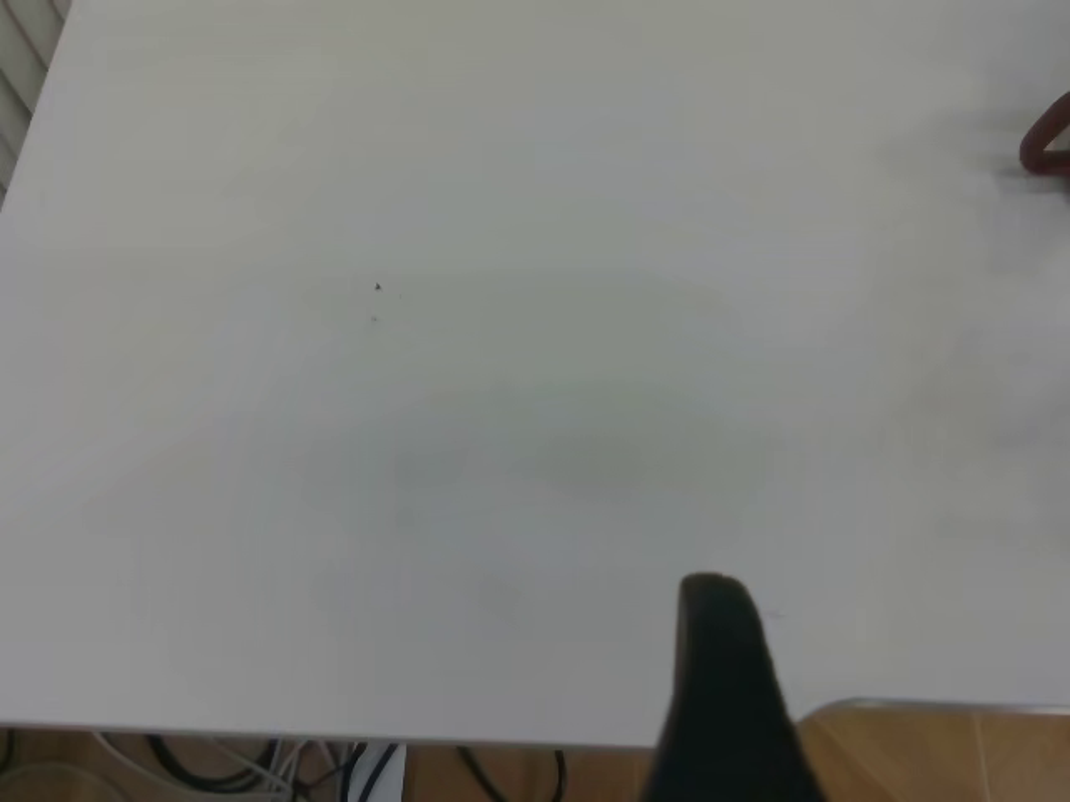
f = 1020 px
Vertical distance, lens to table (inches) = 19
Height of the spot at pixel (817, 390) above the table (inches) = 0
